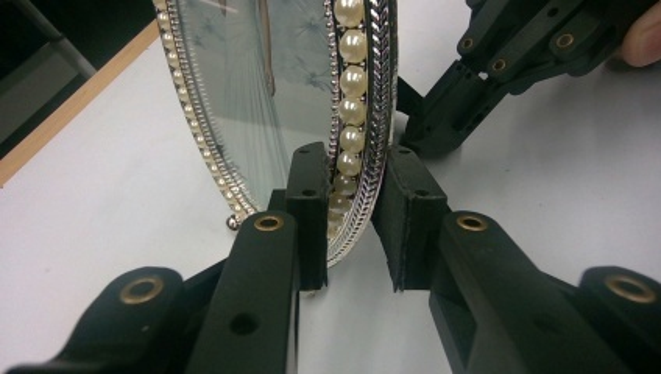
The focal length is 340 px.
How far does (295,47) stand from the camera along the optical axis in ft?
0.415

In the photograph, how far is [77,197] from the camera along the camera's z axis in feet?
0.824

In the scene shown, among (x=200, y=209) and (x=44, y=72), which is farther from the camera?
(x=44, y=72)

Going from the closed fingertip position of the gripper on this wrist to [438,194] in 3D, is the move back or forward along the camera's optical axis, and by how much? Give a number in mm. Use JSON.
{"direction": "back", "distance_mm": 27}

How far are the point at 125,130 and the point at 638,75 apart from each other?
36.3cm

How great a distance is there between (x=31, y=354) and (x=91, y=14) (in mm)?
1698

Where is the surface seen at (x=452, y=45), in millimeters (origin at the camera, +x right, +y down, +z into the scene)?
(89, -103, 245)

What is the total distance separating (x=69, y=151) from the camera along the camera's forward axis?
0.969ft

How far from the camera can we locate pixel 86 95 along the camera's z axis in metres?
0.388

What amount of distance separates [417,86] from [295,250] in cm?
18.9

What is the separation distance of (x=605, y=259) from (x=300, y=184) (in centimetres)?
13.0

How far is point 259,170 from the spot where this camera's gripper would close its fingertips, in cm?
7.5

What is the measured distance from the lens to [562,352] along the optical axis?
1.83 inches

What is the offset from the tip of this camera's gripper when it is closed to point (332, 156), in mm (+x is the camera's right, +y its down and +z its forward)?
(-4, -4, -8)

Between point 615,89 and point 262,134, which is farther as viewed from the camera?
point 615,89

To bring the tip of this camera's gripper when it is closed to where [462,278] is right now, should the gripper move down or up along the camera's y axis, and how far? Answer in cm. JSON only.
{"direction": "down", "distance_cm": 2.2}

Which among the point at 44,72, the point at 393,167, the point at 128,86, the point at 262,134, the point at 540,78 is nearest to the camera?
the point at 393,167

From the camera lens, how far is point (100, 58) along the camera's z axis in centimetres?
148.1

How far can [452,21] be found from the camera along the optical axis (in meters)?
0.265

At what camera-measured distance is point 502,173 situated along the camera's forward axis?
170mm

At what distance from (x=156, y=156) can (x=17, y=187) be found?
13.4 centimetres

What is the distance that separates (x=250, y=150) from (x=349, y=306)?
0.290ft

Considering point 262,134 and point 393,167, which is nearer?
point 393,167

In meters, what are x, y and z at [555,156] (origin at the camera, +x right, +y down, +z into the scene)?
(0.112, -0.015, 0.168)

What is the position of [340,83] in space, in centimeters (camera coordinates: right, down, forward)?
(0.3, -2.7, 8.8)

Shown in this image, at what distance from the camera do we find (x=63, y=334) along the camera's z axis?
7.09 inches

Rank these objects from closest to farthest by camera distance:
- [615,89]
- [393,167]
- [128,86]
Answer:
1. [393,167]
2. [615,89]
3. [128,86]
